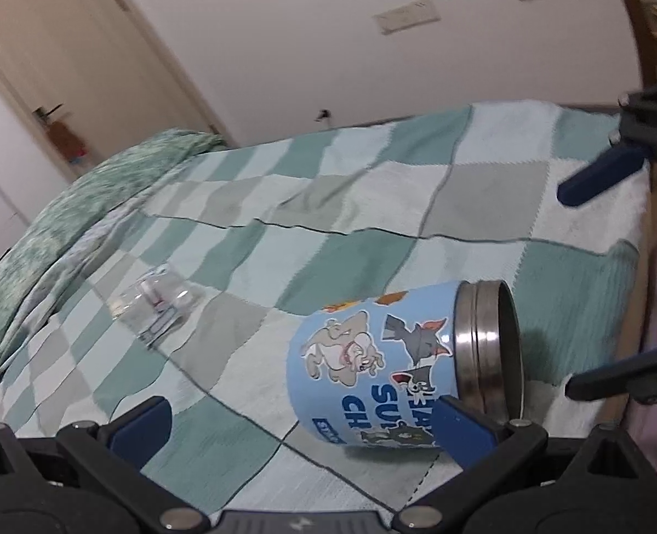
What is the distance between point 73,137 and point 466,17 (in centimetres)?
185.3

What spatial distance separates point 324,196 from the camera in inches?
18.38

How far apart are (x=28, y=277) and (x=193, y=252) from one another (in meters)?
0.528

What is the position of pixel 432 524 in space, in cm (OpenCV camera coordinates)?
(1.7, 4.0, 5.4)

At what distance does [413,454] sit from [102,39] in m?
2.411

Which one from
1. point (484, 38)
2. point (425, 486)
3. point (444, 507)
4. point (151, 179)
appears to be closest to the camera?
point (444, 507)

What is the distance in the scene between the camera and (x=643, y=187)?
243 millimetres

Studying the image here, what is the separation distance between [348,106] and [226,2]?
2.567ft

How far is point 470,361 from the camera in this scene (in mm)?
155

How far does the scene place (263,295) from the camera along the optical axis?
39.4 cm

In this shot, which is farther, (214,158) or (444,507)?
(214,158)

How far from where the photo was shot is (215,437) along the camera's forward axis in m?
0.280

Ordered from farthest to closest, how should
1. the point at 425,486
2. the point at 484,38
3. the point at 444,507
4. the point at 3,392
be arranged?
the point at 484,38 > the point at 3,392 > the point at 425,486 > the point at 444,507

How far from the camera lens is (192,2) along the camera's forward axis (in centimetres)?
168.3

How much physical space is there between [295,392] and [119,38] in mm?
2380

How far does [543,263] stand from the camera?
9.69 inches

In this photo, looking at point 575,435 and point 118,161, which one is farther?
point 118,161

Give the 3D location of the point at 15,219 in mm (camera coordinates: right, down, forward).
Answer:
(-1520, -268, 1570)

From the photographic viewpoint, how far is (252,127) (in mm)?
2233

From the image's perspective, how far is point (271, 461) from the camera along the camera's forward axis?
243 millimetres

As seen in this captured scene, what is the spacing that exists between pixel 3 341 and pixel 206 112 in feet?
6.261

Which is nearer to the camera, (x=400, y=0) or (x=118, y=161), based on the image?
(x=118, y=161)

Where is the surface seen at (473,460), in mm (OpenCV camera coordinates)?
(44, 56, 107)
